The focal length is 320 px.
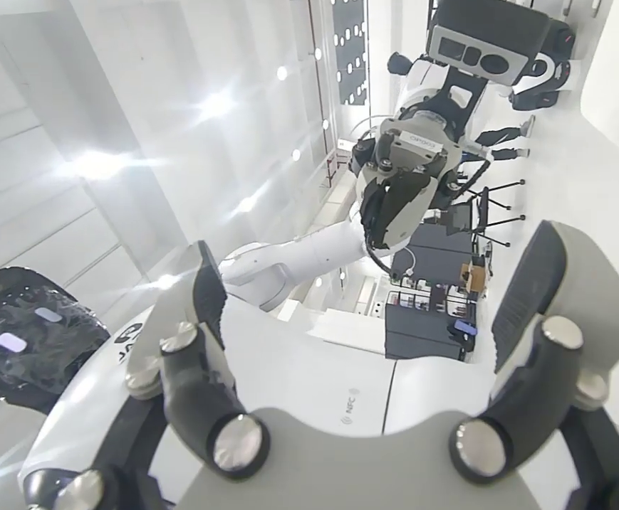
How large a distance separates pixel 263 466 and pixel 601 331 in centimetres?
8.8

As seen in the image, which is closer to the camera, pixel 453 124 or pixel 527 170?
pixel 453 124

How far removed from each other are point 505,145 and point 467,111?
411.3cm

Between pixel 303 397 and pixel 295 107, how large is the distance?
7177 mm

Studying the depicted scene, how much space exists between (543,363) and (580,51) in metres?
3.146

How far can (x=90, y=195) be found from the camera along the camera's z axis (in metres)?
3.859

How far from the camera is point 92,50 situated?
3.306 meters

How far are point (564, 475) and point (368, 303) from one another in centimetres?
703.2

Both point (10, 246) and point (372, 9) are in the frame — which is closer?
point (10, 246)

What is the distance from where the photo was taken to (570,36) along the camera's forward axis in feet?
6.371

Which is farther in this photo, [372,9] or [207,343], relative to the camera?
[372,9]

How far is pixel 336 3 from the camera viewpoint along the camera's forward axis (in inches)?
249.98

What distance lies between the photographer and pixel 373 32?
631.2 cm

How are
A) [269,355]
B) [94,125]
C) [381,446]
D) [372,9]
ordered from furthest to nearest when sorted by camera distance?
[372,9], [94,125], [269,355], [381,446]

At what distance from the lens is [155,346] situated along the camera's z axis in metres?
0.106

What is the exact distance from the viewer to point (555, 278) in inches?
3.25

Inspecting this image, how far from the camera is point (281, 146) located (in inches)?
261.99

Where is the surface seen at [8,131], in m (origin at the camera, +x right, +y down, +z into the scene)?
(-2.472, -1.074, 3.029)

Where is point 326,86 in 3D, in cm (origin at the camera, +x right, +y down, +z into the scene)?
(43.4, -405.9, 720.5)

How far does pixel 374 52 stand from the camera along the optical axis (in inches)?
258.32

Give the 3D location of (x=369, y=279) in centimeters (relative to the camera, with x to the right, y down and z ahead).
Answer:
(146.3, 54.2, 742.6)

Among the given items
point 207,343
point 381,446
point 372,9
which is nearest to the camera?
point 381,446

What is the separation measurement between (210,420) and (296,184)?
7.470 metres
